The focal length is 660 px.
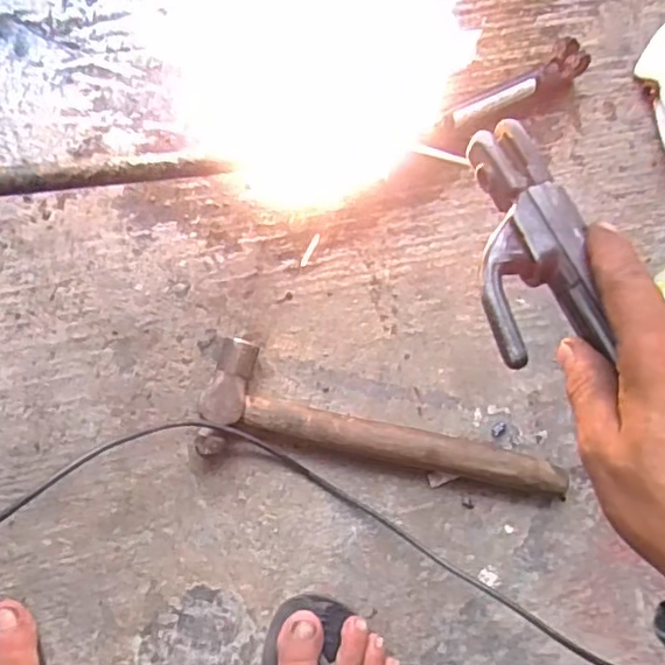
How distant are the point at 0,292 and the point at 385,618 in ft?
1.25

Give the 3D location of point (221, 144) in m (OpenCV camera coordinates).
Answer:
(-0.088, -0.150, 0.526)

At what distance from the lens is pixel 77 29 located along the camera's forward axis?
1.678ft

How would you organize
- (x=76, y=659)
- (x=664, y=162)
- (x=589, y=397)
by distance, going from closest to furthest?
(x=589, y=397) → (x=76, y=659) → (x=664, y=162)

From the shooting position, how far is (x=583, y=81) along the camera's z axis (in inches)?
22.50

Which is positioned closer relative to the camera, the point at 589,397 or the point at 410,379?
the point at 589,397

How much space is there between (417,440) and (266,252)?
0.19 metres

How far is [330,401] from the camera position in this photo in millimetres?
518

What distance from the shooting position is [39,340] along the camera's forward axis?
489 mm

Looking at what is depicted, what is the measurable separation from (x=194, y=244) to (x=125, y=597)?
267 mm

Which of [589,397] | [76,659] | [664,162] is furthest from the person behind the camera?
[664,162]

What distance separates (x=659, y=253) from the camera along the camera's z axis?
57.0 cm

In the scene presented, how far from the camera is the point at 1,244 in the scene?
491 millimetres

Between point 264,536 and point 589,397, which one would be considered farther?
point 264,536

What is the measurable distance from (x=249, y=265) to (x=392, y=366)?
0.456 ft

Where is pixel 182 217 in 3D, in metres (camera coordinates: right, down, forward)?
(-0.116, -0.089, 0.511)

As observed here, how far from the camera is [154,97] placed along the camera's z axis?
0.52m

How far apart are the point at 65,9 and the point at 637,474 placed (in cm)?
51.2

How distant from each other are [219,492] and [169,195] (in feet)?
0.76

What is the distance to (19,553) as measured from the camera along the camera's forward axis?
477 mm

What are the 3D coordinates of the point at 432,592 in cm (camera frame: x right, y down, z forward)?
(7.8, 20.4, 52.1)

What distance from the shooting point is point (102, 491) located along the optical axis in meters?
0.49
